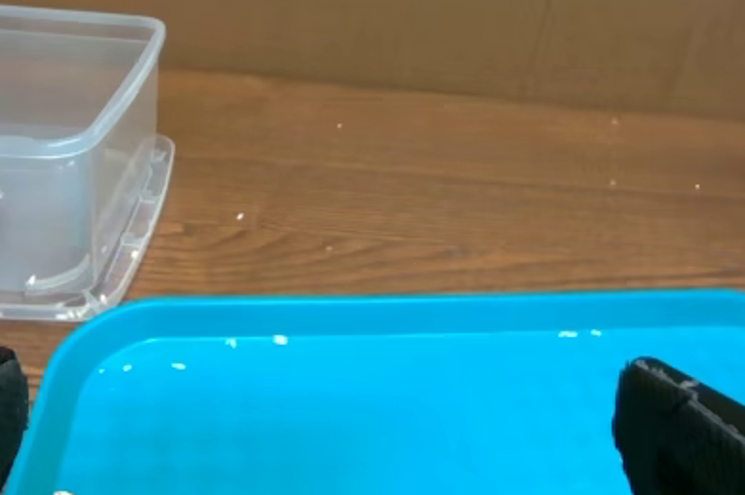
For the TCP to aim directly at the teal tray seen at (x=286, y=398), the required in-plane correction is 17 millimeters to the left and 152 millimeters down.
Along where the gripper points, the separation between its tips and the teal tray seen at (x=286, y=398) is 139 millimeters.
